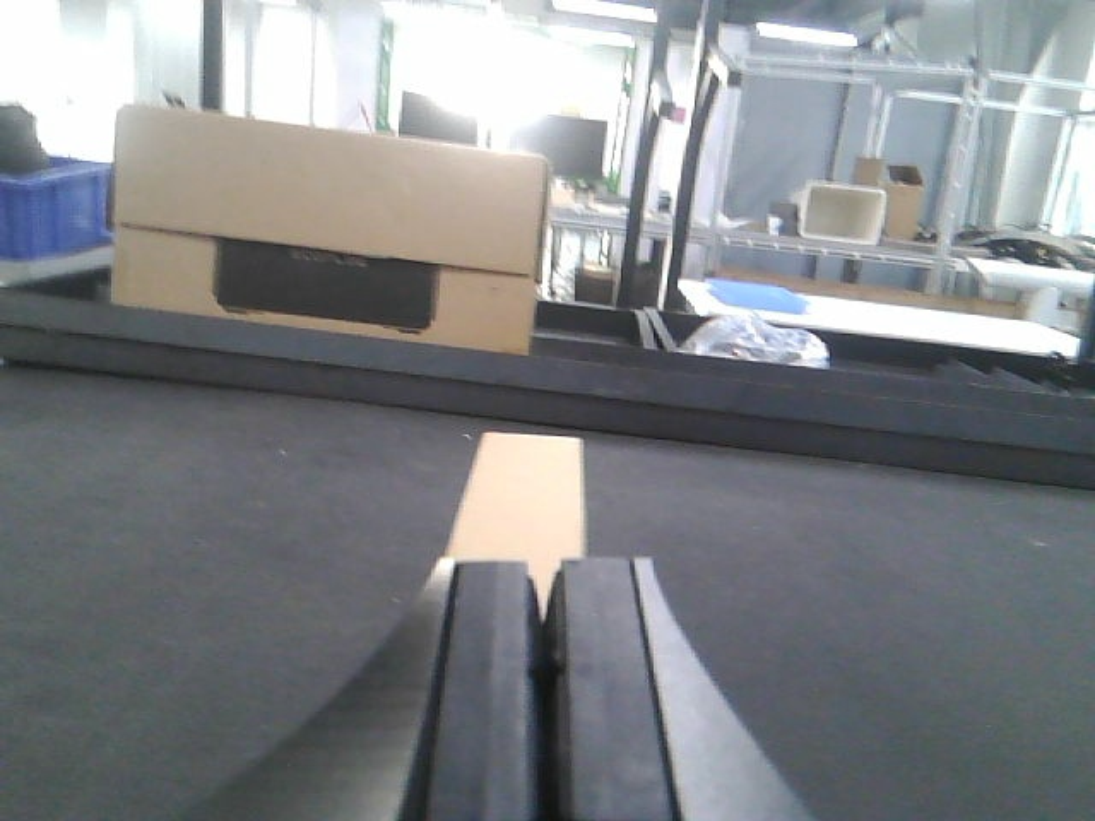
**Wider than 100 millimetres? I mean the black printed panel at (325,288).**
No.

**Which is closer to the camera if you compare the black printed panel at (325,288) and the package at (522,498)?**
The package.

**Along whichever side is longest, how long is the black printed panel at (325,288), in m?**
~0.247 metres.

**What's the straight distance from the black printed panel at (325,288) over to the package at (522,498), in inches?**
~25.1 inches.

